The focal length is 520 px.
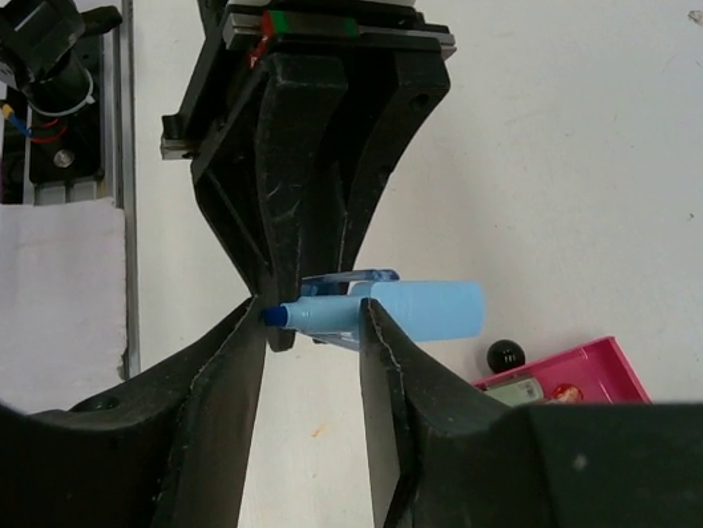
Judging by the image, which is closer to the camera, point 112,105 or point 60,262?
point 60,262

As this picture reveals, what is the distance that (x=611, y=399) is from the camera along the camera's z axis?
1.419 feet

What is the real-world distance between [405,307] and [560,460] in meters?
0.121

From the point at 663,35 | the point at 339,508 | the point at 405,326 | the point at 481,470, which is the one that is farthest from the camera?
the point at 663,35

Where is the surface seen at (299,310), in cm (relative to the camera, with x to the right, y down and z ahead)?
(-1.7, 1.5, 16.7)

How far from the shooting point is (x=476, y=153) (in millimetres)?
526

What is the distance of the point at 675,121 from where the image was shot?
0.550m

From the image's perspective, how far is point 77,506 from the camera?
0.046m

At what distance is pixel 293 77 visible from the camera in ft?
0.457

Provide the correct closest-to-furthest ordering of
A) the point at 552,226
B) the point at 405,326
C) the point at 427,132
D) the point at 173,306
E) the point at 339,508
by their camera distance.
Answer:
the point at 405,326
the point at 339,508
the point at 173,306
the point at 552,226
the point at 427,132

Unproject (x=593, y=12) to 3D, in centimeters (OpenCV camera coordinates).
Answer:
(28.0, -29.1, 60.1)

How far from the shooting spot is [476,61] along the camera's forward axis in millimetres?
568

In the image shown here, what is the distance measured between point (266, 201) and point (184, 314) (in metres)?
0.311

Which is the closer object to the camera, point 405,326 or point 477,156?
point 405,326

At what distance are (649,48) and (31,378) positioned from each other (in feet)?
2.331

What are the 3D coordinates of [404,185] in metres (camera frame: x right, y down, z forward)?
(0.051, -0.077, 0.510)

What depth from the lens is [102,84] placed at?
1.737ft

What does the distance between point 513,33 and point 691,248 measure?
0.965 feet

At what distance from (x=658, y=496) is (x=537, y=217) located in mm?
502

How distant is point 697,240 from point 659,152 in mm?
98

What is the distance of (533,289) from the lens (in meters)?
0.478

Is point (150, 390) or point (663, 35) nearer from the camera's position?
point (150, 390)

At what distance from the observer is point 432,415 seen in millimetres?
70
